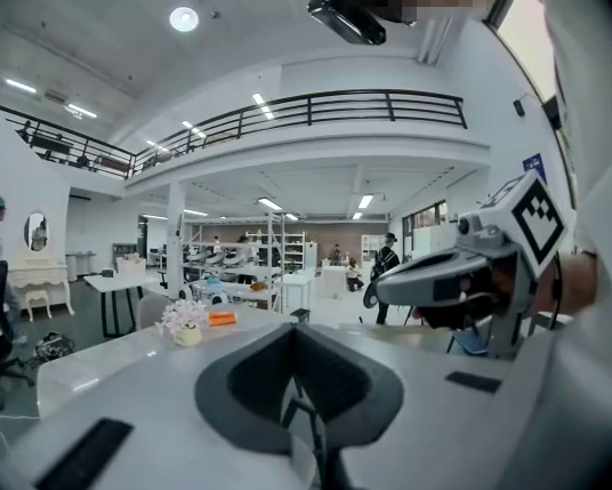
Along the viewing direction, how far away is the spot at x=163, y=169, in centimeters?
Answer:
273.0 cm
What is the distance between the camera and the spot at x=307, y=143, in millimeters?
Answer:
2257 mm
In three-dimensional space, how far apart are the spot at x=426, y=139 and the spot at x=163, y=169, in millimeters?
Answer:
4732 mm
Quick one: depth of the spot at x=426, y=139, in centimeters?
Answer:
193.7 cm
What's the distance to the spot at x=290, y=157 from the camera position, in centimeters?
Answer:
231.6 cm
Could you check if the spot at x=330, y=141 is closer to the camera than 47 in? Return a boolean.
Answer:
false
